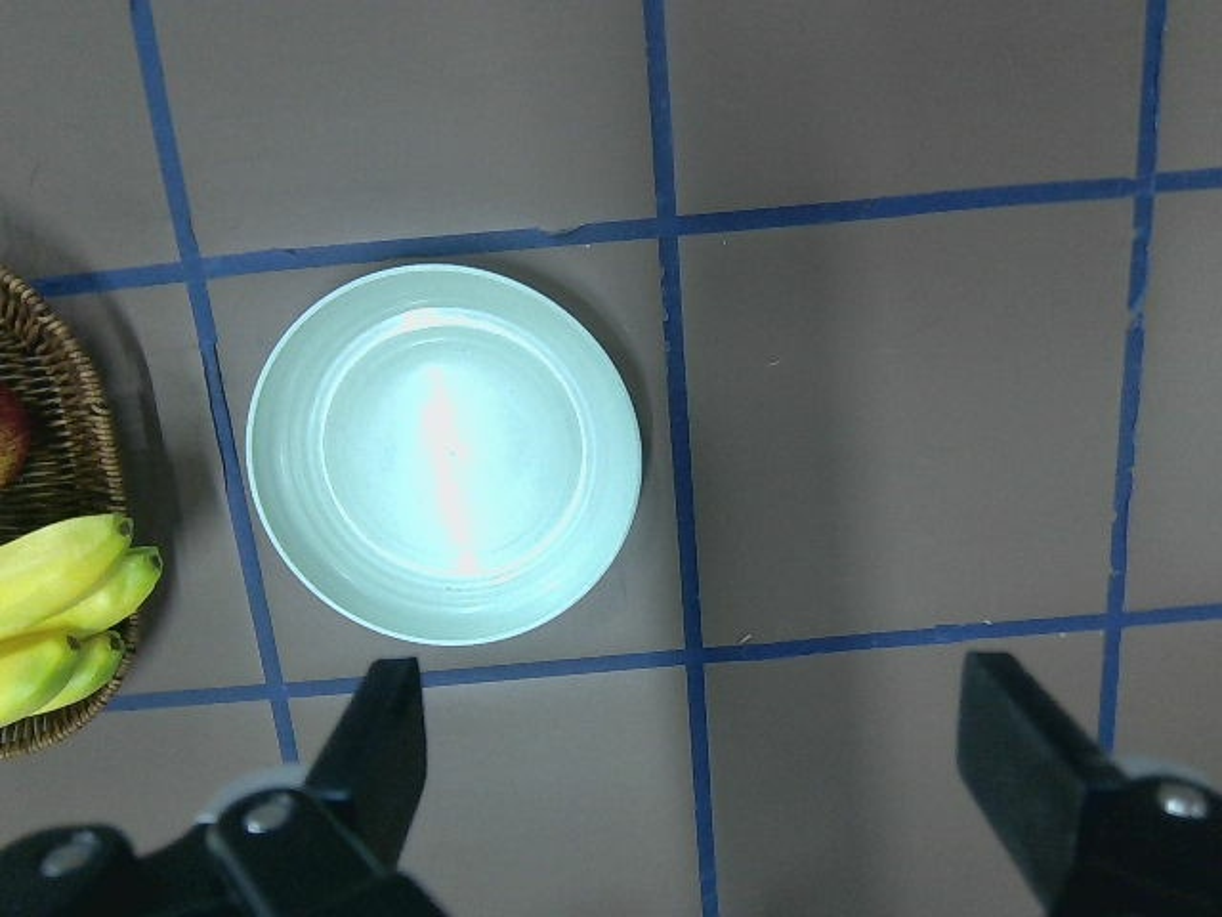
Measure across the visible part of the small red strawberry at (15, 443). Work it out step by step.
Real size ≈ 4.3 cm
Edges: (15, 396), (15, 480)
Apparent size = 480 - 396 = 84 px
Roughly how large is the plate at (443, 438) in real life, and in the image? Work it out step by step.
Real size ≈ 19.7 cm
Edges: (247, 454), (640, 454)
Apparent size = 640 - 247 = 393 px
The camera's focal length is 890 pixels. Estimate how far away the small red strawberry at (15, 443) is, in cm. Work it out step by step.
Depth = focal length × real size / apparent size = 890 × 4.3 / 84 = 45.6 cm
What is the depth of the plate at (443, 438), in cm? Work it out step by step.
Depth = focal length × real size / apparent size = 890 × 19.7 / 393 = 44.6 cm
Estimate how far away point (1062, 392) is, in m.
0.471
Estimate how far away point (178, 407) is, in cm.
46.4
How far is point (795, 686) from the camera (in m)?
0.513
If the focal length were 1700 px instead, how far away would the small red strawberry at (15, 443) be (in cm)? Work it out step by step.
Depth = focal length × real size / apparent size = 1700 × 4.3 / 84 = 87.0 cm
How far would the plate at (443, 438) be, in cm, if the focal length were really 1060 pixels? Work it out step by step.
Depth = focal length × real size / apparent size = 1060 × 19.7 / 393 = 53.1 cm
